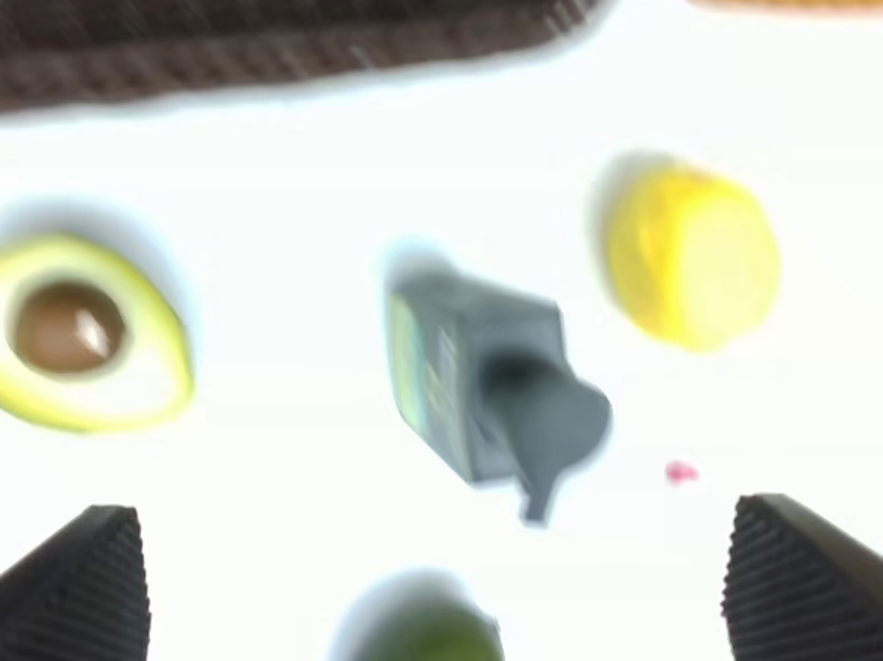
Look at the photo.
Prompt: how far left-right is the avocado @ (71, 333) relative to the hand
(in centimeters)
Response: Left by 11.5 cm.

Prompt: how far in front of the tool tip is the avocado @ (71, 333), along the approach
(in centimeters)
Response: About 17.3 cm.

